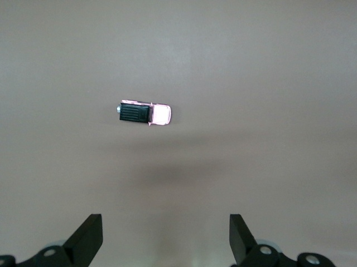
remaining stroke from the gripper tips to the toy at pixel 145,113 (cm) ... 37.0
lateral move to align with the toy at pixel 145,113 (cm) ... left: 7.5
